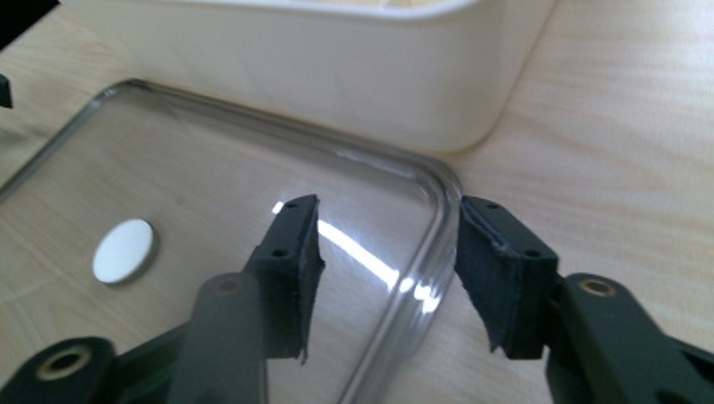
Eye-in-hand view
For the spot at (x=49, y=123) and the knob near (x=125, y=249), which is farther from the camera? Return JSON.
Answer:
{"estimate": "spot at (x=49, y=123)"}
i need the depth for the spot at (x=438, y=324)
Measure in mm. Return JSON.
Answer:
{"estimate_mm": 132}
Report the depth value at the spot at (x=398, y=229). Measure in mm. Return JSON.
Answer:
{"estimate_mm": 155}
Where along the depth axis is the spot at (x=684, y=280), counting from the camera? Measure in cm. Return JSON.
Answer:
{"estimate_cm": 12}
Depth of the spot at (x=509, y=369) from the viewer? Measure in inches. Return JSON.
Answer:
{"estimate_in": 5}
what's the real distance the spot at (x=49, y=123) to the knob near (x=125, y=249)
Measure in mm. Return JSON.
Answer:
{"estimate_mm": 190}
